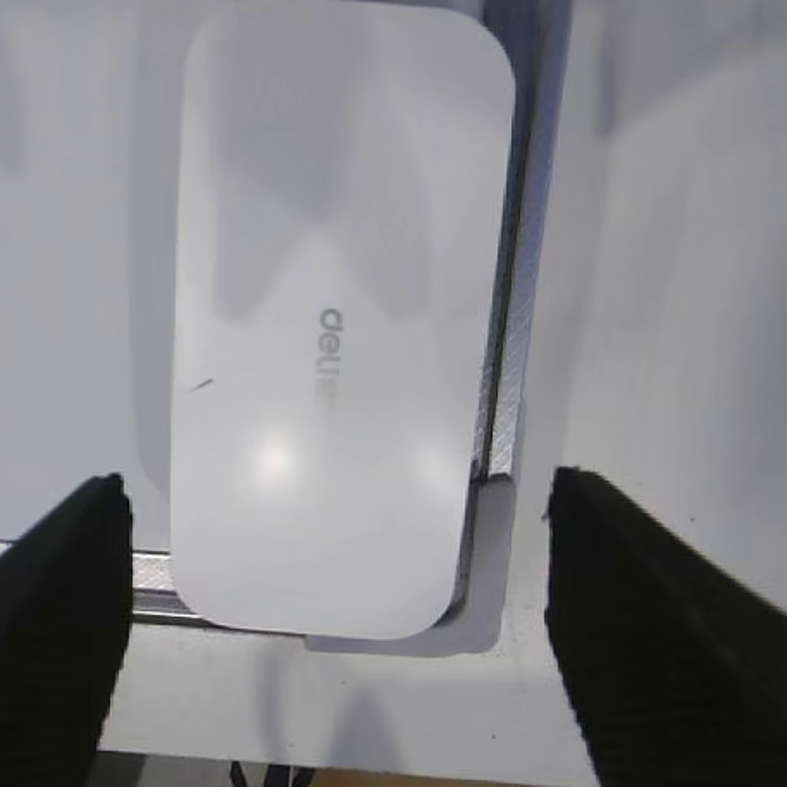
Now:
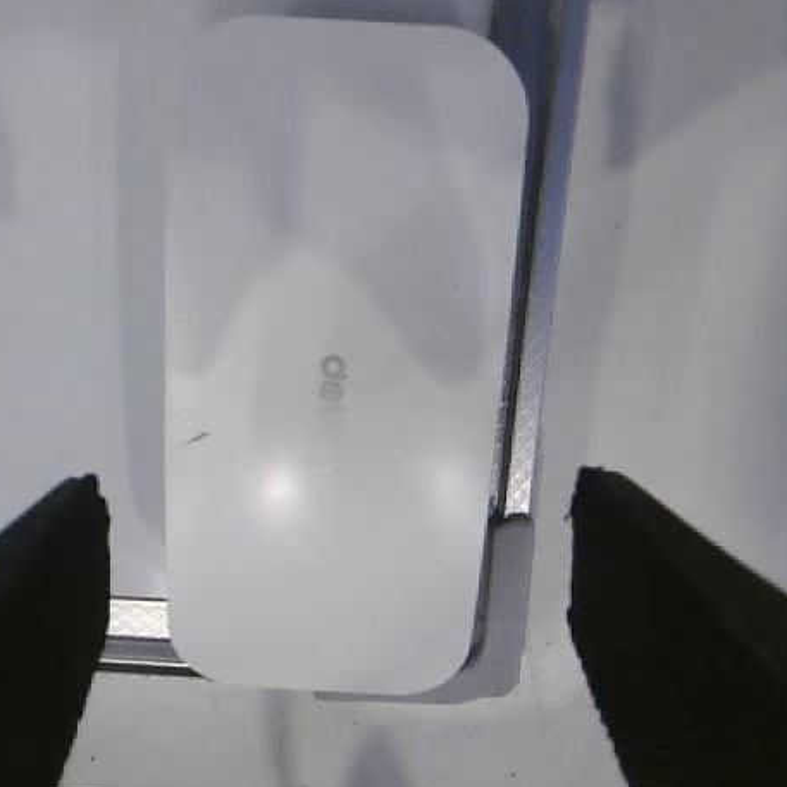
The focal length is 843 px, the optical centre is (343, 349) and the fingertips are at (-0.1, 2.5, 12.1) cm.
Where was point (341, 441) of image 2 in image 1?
[335, 404]
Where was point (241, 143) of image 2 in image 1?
[250, 111]
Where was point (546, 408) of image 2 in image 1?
[528, 379]
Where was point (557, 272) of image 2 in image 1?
[540, 245]
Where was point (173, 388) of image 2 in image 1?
[181, 338]
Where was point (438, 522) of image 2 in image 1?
[422, 486]
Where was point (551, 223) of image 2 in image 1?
[536, 198]
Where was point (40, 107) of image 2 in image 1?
[57, 74]
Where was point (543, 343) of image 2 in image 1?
[526, 312]
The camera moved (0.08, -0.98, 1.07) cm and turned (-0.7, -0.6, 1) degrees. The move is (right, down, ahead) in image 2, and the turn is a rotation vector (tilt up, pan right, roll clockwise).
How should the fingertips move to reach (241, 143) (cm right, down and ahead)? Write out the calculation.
In image 1: (250, 111)
Lens distortion: small
With the camera's turn undone = (250, 111) rotated by (0.7, 0.6, -1) degrees = (254, 102)
Disparity in y = 102 − 143 = -41 px
Pixels from centre = 102 − 349 = -247 px
Depth = (focal length × move down − pixels from centre × move ahead) ÷ disparity = (843 × (-0.98) − (-247) × 1.07) ÷ (-41) = (-826.14 − (-264.29)) ÷ (-41) = -561.85 ÷ (-41) = 13.7 cm
Right of the camera = (x − centre x) × depth ÷ focal length = (241 − 343) × 13.7 ÷ 843 = -1.7 cm
Down from the camera = (y − centre y) × depth ÷ focal length = (143 − 349) × 13.7 ÷ 843 = -3.3 cm
Offset = (right, down, depth) − fingertips = (-1.7, -3.3, 13.7) − (-0.1, 2.5, 12.1) = (-1.6, -5.8, 1.6) cm
Is that point where the fingertips would close? no
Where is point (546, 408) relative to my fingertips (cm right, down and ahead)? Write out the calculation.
In image 1: (528, 379)
Lens distortion: small
With the camera's turn undone = (528, 379) rotated by (0.7, 0.6, -1) degrees = (538, 365)
Disparity in y = 365 − 408 = -43 px
Pixels from centre = 365 − 349 = 16 px
Depth = (focal length × move down − pixels from centre × move ahead) ÷ disparity = (843 × (-0.98) − 16 × 1.07) ÷ (-43) = (-826.14 − 17.12) ÷ (-43) = -843.26 ÷ (-43) = 19.6 cm
Right of the camera = (x − centre x) × depth ÷ focal length = (546 − 343) × 19.6 ÷ 843 = 4.7 cm
Down from the camera = (y − centre y) × depth ÷ focal length = (408 − 349) × 19.6 ÷ 843 = 1.4 cm
Offset = (right, down, depth) − fingertips = (4.7, 1.4, 19.6) − (-0.1, 2.5, 12.1) = (4.8, -1.1, 7.5) cm
Is that point where the fingertips would close? no
